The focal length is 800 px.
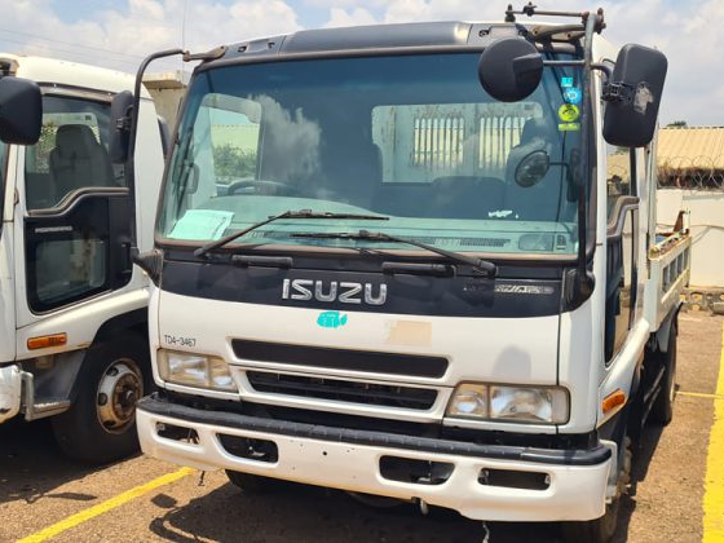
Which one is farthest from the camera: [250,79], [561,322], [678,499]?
[678,499]

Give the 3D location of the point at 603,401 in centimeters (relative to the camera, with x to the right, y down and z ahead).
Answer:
(100, 54, 329)

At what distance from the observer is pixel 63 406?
16.5 feet

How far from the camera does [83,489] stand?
16.4 ft

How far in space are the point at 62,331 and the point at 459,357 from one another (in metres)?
2.87

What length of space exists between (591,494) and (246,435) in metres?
1.49

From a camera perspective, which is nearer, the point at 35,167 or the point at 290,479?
the point at 290,479

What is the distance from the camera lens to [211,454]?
371cm

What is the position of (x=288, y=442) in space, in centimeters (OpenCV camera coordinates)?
(-31, 73, 347)

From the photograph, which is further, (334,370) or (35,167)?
(35,167)

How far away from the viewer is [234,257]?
3.60 metres

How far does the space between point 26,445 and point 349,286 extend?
357 cm

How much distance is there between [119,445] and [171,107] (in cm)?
791

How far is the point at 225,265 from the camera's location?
3.64 metres

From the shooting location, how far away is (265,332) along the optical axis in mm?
3539

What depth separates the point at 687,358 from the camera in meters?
9.10

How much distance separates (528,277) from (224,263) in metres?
1.37

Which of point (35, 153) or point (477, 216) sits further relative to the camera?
point (35, 153)

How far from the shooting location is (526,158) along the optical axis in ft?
10.9

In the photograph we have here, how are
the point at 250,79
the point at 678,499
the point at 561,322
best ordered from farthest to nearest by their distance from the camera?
the point at 678,499 > the point at 250,79 > the point at 561,322

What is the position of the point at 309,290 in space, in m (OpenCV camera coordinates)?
(-0.22, 0.08, 3.47)

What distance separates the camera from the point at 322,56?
3731 millimetres

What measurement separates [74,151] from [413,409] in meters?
3.21
